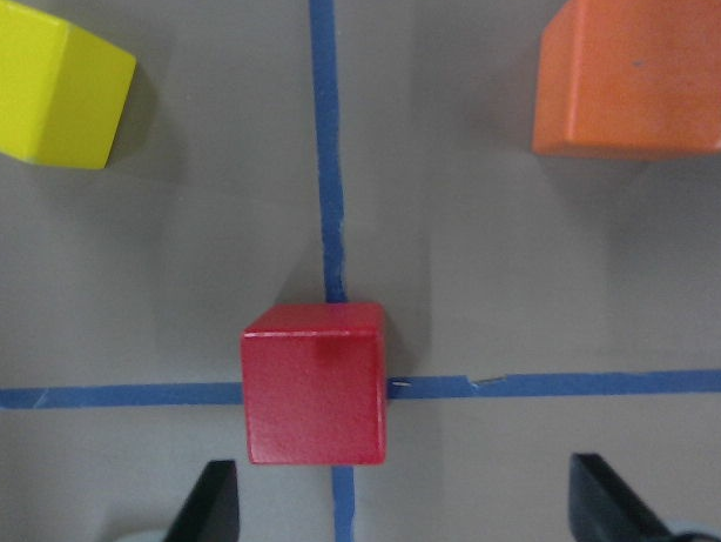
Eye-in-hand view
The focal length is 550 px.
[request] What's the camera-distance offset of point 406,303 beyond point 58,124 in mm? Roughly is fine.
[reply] 41 millimeters
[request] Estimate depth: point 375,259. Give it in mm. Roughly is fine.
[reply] 230 millimeters
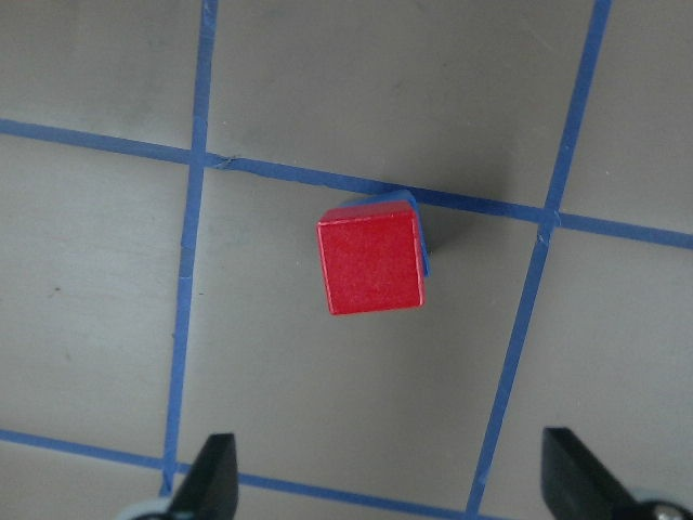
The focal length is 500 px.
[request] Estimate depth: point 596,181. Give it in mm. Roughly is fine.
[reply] 327 millimeters
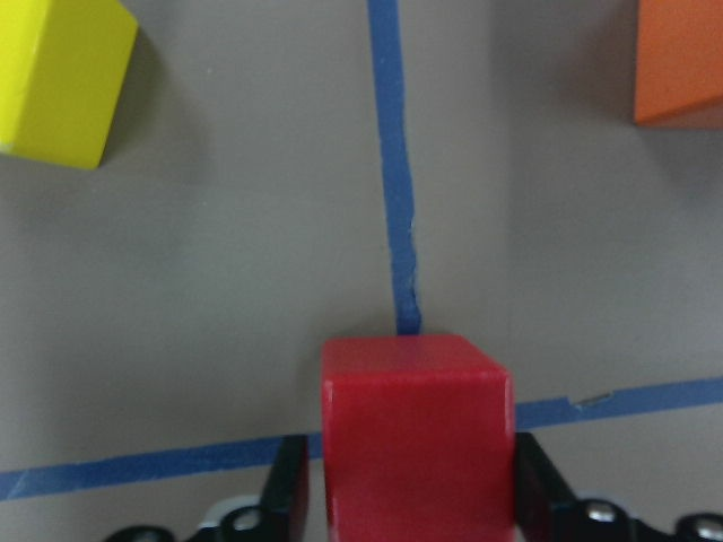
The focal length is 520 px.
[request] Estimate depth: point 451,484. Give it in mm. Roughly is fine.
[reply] 135 millimeters
